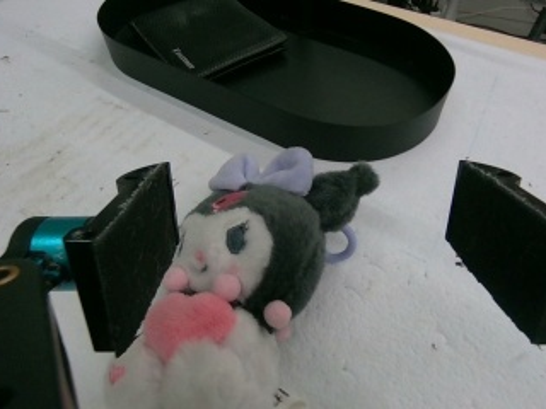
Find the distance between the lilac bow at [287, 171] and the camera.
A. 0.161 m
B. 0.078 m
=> A
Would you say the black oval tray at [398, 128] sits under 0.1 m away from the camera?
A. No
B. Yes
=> A
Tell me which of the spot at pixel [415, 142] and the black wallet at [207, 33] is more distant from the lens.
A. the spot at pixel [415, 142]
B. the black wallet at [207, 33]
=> B
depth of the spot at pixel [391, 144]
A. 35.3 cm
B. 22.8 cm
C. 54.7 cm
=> B
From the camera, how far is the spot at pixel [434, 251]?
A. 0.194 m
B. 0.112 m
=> A
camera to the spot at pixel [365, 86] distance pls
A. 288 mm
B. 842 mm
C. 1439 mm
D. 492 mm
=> A
